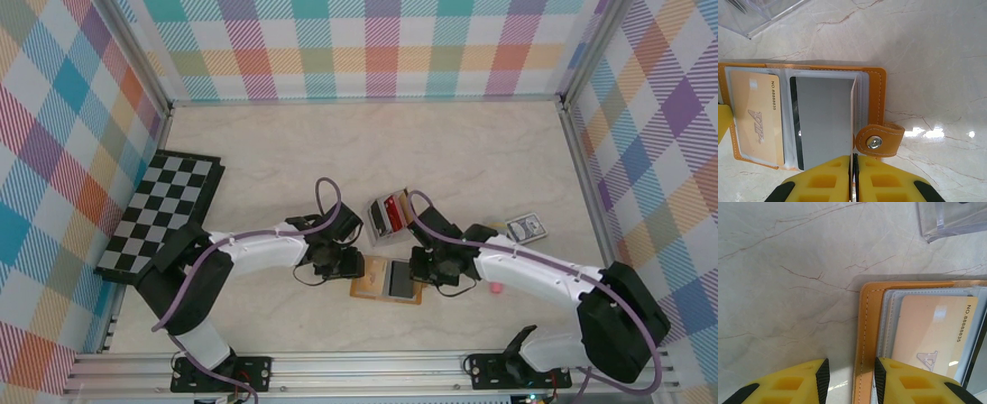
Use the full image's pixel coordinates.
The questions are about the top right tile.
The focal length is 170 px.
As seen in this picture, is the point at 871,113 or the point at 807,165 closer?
the point at 871,113

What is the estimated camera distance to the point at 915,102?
118 millimetres

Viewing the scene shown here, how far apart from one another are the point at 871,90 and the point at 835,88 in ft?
0.088

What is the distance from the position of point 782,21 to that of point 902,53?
3.77 inches

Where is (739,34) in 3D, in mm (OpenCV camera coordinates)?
(-98, -59, 144)

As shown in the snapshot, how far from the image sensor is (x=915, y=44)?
10.8 cm

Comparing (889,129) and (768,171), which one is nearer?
(889,129)

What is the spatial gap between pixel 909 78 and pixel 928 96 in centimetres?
1.8

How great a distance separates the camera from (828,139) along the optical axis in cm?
13.7

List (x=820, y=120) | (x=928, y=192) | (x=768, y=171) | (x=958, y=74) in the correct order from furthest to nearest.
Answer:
(x=768, y=171)
(x=820, y=120)
(x=958, y=74)
(x=928, y=192)

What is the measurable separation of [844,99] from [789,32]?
0.069m

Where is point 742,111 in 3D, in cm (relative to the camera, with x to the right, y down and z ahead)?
(-10.3, 0.9, 15.7)

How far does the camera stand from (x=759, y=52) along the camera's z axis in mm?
144

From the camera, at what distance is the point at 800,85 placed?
0.131 metres

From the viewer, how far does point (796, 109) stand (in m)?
0.137

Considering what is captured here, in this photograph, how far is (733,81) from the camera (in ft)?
0.494

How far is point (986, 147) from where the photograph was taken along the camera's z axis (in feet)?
0.368
